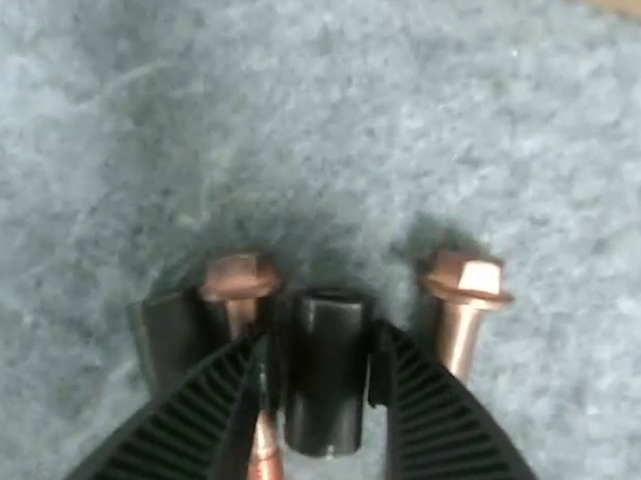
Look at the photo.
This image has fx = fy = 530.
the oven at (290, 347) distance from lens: Not in the image.
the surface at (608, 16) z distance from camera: 11.3 centimetres.
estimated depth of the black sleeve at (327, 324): 10.8 centimetres.
